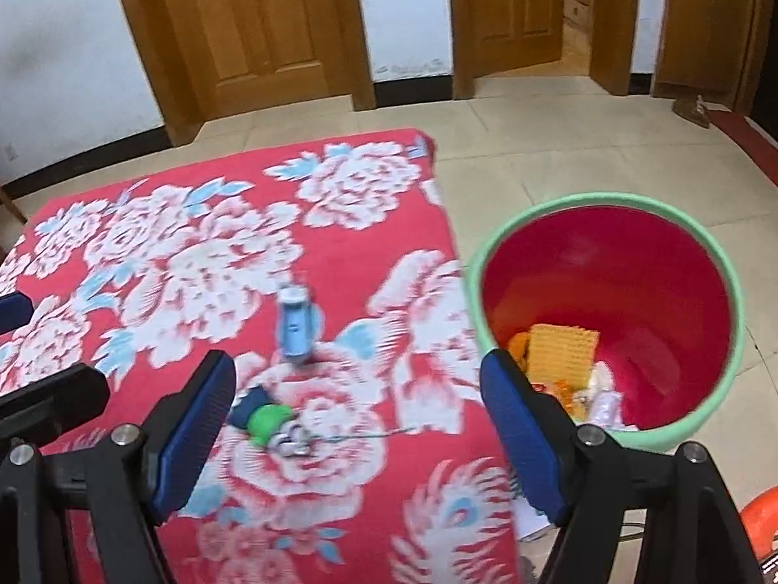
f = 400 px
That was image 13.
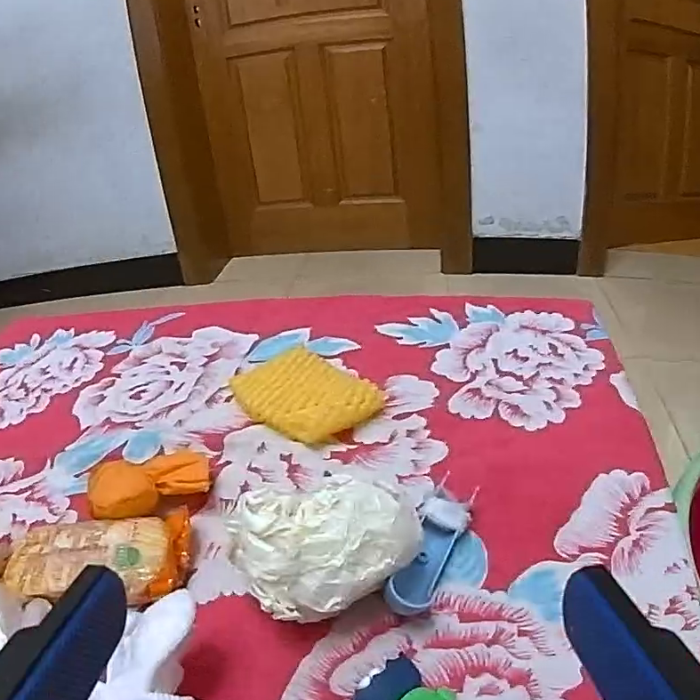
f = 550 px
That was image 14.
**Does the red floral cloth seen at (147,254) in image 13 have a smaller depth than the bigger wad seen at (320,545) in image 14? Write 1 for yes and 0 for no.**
0

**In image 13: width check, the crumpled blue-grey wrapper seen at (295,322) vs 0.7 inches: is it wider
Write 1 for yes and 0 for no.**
1

